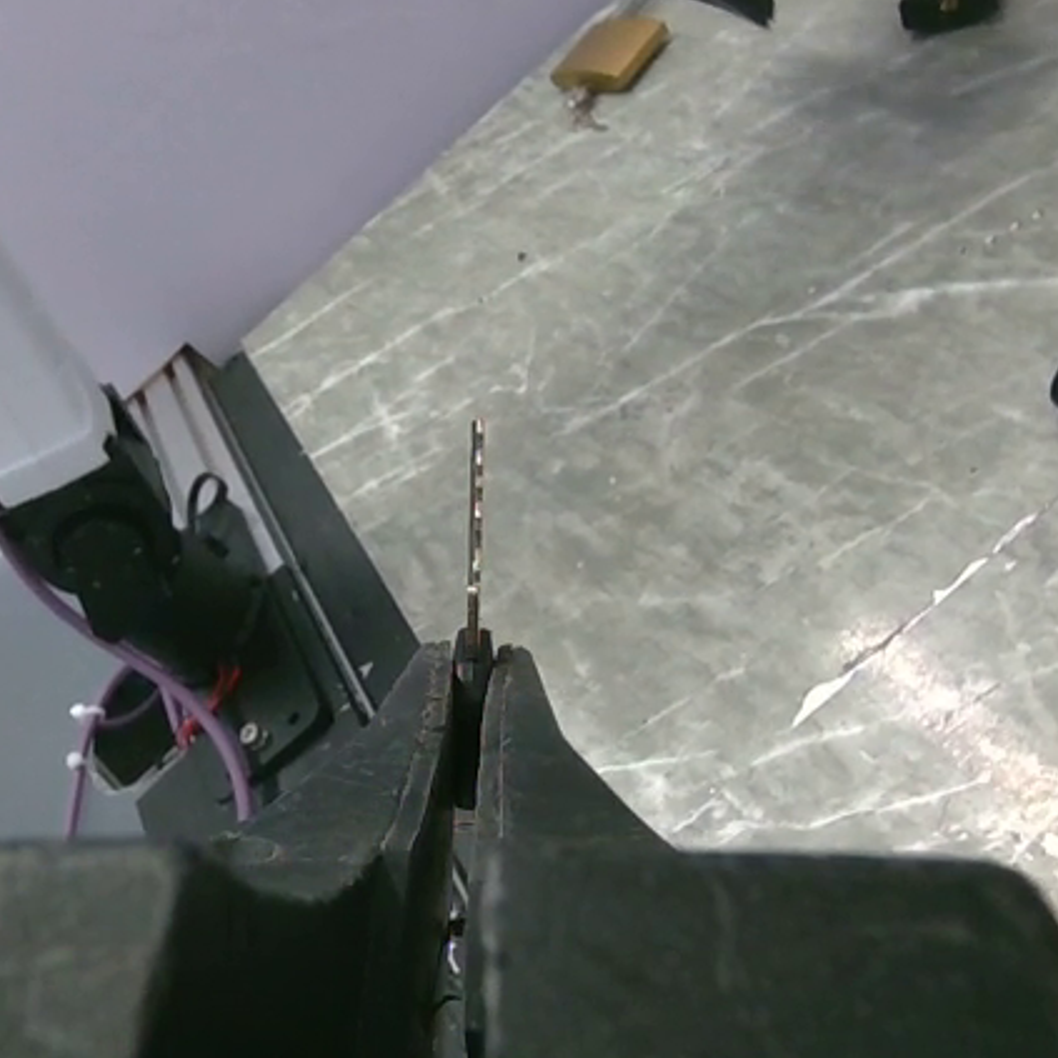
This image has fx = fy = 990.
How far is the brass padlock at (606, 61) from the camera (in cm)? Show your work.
Physical span: about 6.4 cm
Opposite edges: (576, 92), (650, 18)
Apparent span = sqrt((650 - 576)^2 + (92 - 18)^2) = 105 px
Distance = focal length * physical span / apparent span = 990 * 6.4 / 105 = 60.3 cm
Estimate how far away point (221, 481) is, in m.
0.615
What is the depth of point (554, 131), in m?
0.639
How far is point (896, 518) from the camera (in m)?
0.368
